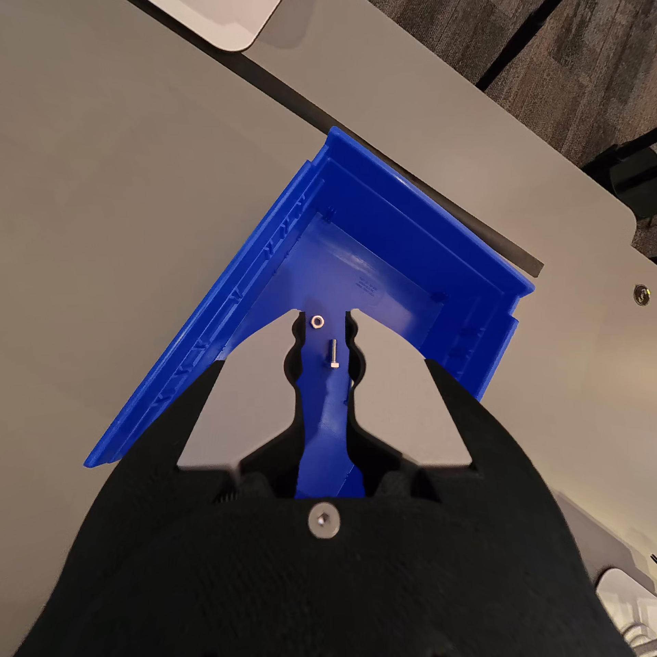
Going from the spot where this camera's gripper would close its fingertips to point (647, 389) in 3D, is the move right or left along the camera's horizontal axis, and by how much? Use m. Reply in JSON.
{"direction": "right", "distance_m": 0.505}

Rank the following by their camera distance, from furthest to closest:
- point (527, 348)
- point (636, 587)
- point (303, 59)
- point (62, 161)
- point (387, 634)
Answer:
point (636, 587) → point (527, 348) → point (303, 59) → point (62, 161) → point (387, 634)

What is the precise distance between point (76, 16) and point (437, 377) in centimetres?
45.3

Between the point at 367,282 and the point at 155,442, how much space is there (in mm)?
271

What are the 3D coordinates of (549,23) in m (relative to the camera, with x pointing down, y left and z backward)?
(-1.488, -1.079, -1.346)

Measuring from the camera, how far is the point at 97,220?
10.22 inches

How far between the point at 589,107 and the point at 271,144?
6.384 ft

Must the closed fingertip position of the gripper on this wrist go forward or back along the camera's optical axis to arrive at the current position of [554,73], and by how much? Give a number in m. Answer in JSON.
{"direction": "forward", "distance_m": 1.189}

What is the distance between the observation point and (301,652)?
3.7 cm

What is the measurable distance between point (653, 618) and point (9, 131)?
0.998 meters

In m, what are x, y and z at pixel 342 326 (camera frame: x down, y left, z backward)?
(-0.002, -0.015, -0.303)

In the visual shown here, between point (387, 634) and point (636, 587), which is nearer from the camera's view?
point (387, 634)

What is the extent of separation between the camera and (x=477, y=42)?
4.097ft

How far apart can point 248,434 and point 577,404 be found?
47.7cm

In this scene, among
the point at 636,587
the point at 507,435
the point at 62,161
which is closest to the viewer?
the point at 507,435

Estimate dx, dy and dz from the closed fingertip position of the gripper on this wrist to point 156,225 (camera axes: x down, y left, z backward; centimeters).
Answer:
(-9.4, 16.8, -12.5)

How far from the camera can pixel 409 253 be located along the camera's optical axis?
282mm

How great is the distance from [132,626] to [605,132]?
2.201 meters

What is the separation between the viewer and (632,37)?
57.69 inches

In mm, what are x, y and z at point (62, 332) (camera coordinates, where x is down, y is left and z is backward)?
(4, 241, -250)

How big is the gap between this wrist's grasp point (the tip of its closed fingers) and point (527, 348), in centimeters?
33.6

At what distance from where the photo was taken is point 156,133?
27.4 cm

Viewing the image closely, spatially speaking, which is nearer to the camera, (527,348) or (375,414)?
(375,414)

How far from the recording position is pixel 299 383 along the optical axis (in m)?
0.290

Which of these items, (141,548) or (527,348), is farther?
(527,348)

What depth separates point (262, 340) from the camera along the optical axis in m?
0.105

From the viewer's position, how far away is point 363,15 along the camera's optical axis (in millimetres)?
330
